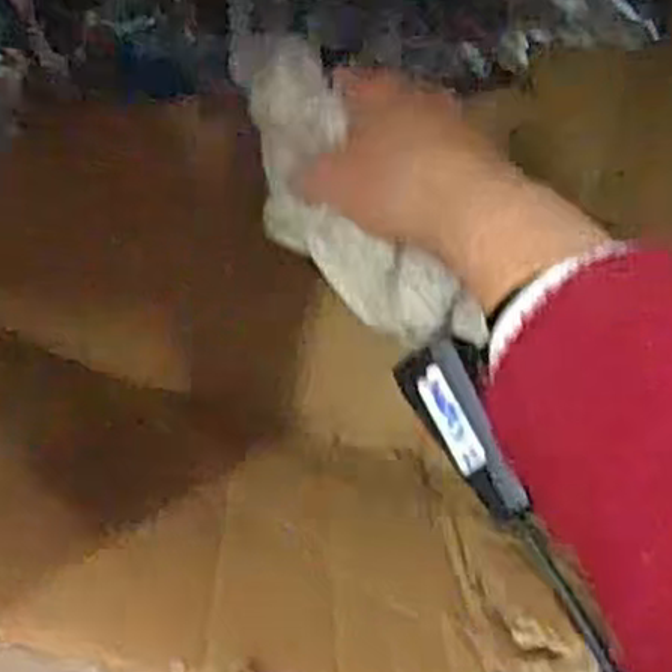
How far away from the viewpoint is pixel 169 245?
0.69 m

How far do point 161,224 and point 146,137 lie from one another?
2.24 inches

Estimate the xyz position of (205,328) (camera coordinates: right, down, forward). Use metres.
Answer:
(-0.085, -0.005, 0.699)

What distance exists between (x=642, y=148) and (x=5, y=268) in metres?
0.42

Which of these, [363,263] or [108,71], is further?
[108,71]

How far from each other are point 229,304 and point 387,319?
0.28 m

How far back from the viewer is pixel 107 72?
2.188 feet

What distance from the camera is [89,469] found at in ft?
2.33

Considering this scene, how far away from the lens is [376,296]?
0.44 metres

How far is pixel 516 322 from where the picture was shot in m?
0.34

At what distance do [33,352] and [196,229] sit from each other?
0.433 feet

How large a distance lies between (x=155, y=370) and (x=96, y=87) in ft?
0.61

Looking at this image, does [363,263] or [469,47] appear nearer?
[363,263]

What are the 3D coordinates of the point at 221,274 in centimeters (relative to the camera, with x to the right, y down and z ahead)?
(-7.5, -4.1, 69.6)

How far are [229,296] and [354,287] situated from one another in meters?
0.27

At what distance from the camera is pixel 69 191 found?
26.79 inches

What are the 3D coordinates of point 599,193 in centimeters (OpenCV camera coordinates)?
(17.4, -9.5, 70.5)

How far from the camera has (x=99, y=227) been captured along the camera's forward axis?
68.7cm

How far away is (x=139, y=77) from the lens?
670mm

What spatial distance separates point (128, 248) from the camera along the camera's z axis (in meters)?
0.69
